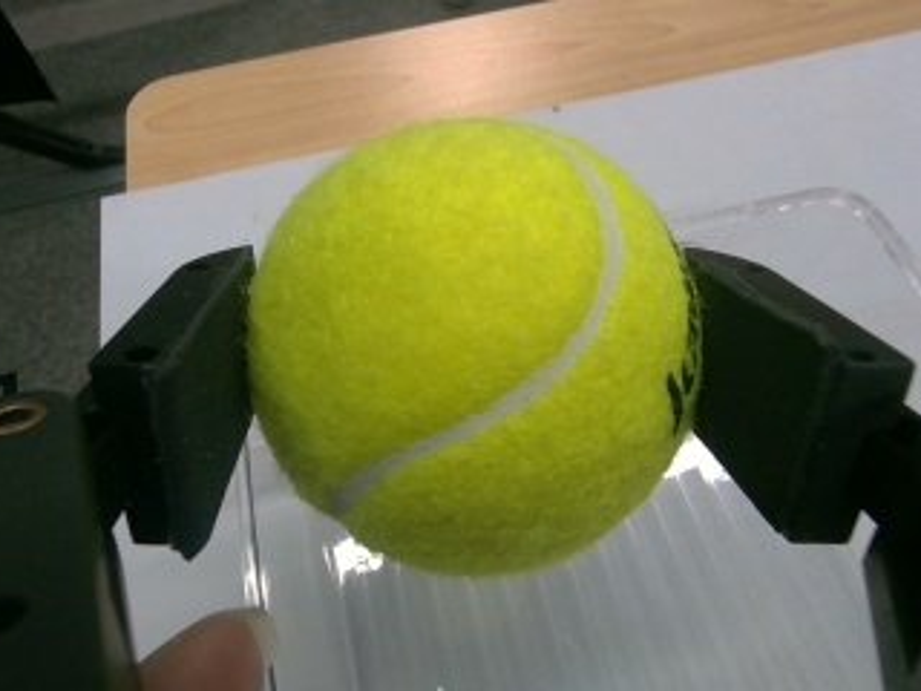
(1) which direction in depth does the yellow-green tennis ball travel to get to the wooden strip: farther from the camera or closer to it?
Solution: farther
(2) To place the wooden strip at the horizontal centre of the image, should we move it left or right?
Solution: right
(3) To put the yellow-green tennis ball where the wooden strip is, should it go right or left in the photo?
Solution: left
